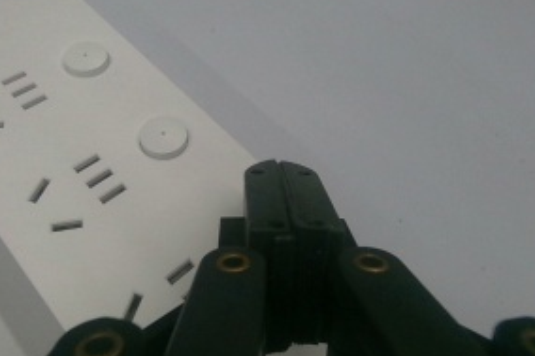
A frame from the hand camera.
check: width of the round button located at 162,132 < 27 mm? yes
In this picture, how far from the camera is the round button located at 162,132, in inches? 4.8 in
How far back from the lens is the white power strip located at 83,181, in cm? 11.2 cm
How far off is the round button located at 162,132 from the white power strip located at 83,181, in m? 0.027 m
